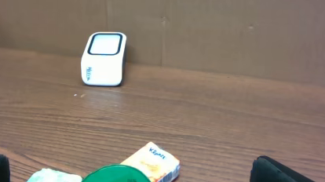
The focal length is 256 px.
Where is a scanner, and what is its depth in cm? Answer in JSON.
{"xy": [104, 58], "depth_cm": 54.1}
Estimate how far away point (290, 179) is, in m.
0.07
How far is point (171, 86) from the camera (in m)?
0.55
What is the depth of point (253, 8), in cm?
52.5
